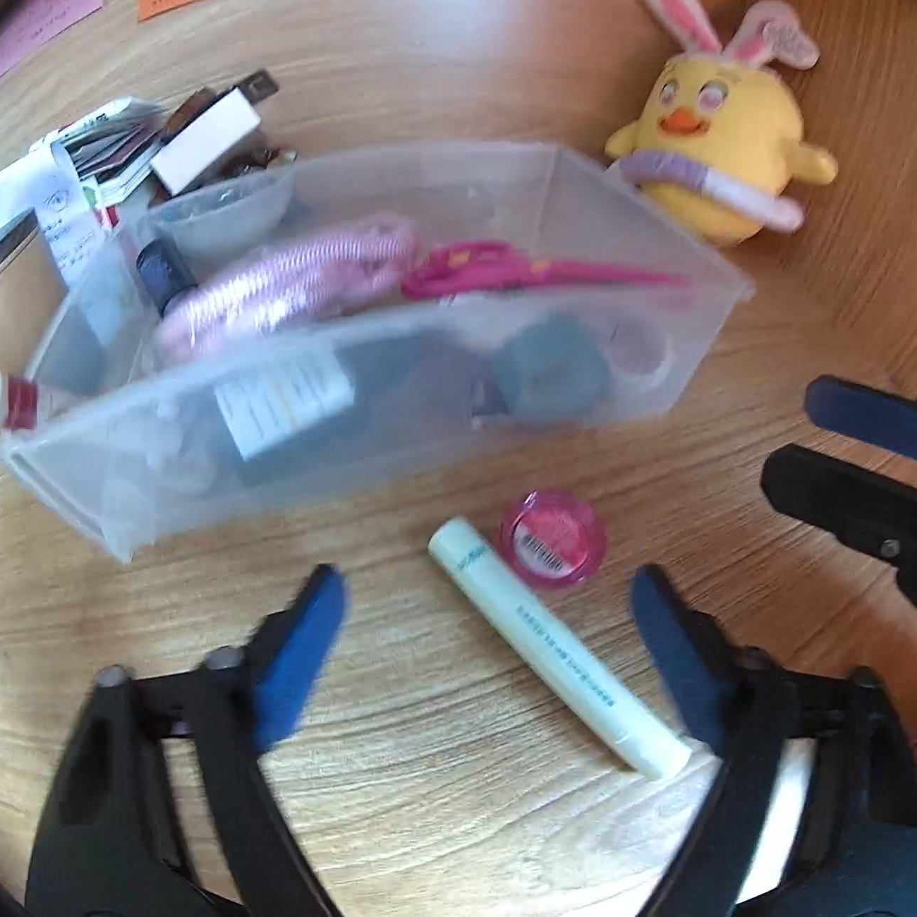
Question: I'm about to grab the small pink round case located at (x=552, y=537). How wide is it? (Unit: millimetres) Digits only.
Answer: 35

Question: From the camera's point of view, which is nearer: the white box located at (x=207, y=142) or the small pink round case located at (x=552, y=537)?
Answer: small pink round case

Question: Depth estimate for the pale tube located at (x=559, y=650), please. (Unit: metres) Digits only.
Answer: 0.113

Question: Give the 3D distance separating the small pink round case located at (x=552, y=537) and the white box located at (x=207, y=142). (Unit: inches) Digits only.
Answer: 11.5

